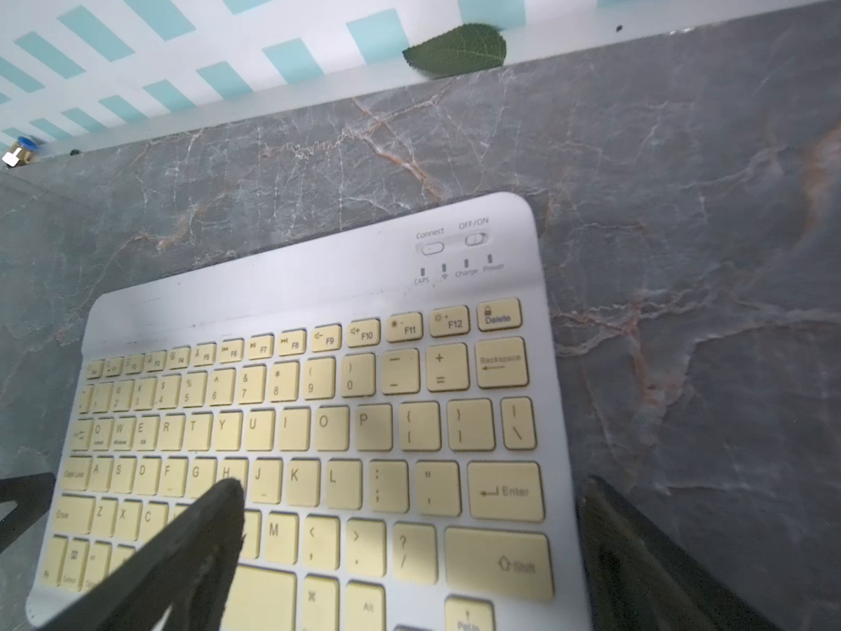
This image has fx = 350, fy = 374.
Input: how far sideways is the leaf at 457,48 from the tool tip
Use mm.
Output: 22 millimetres to the right
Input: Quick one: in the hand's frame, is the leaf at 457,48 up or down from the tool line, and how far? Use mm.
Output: 117 millimetres up
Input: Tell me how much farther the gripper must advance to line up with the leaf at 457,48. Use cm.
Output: about 15.2 centimetres
